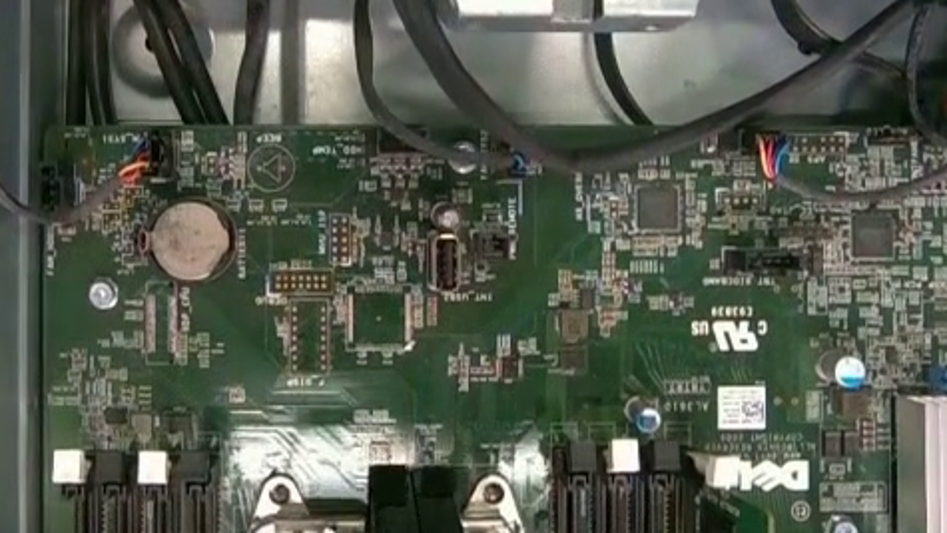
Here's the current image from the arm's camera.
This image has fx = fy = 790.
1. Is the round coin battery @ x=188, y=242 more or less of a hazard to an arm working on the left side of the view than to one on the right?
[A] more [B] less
A
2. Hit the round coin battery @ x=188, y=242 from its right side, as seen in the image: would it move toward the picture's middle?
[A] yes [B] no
B
